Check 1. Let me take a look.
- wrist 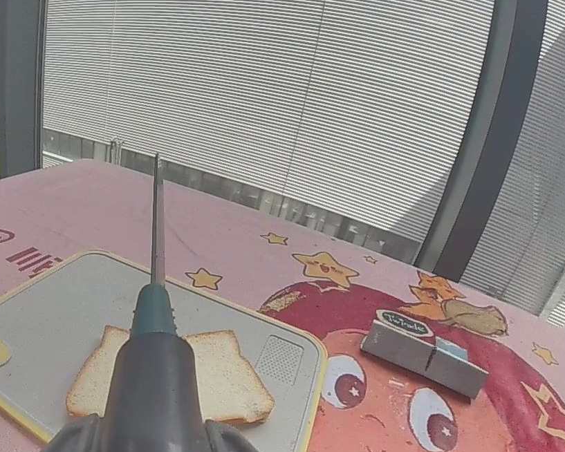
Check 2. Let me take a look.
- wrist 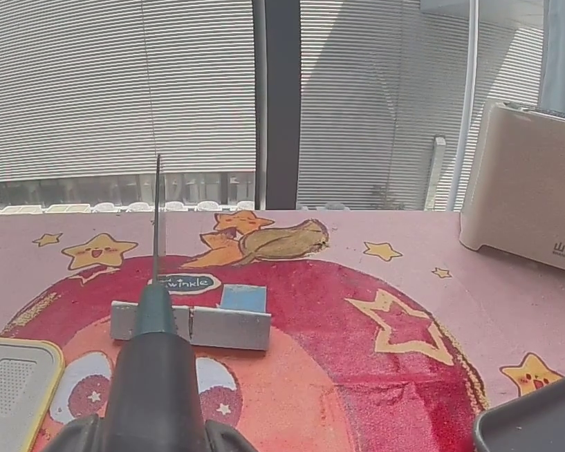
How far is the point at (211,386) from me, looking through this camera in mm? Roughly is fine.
220 millimeters
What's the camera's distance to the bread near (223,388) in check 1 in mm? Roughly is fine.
221 millimeters
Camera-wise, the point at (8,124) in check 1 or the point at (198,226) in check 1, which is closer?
the point at (198,226) in check 1
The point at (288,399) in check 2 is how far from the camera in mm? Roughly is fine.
219 millimeters
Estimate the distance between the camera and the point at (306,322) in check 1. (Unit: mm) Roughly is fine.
349 millimeters
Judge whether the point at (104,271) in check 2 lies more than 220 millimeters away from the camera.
yes
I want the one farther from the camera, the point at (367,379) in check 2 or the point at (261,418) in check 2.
the point at (367,379) in check 2
